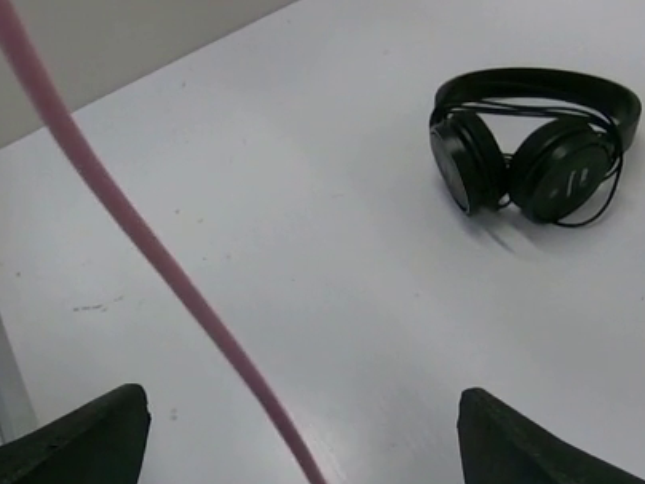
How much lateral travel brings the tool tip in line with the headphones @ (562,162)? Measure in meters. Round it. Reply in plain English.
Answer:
Relative to the jaws, the side-to-side position of the headphones @ (562,162) is 0.16 m to the right.
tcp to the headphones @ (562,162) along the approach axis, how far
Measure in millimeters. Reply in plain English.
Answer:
Projected onto the approach axis, the distance from the fingertips to the headphones @ (562,162) comes to 251 mm.
